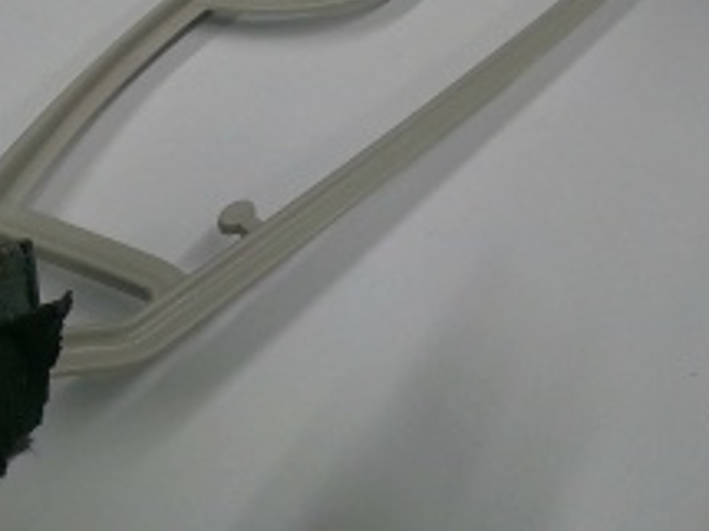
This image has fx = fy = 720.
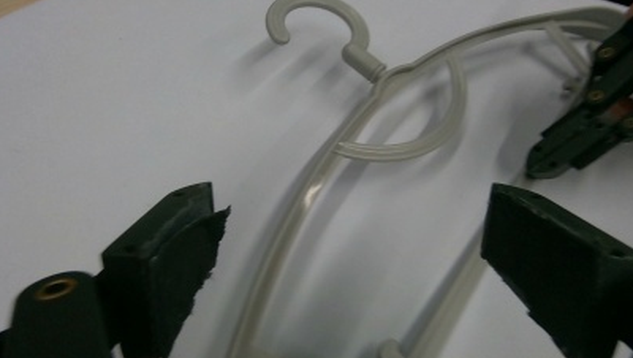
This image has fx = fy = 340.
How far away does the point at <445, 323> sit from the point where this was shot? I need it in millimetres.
approx. 159 mm
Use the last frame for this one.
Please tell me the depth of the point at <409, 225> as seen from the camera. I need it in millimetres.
approx. 187 mm
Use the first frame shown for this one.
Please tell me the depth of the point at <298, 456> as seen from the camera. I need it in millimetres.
approx. 168 mm
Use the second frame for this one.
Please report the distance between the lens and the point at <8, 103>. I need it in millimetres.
approx. 218 mm
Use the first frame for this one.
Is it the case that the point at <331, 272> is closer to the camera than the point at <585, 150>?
yep
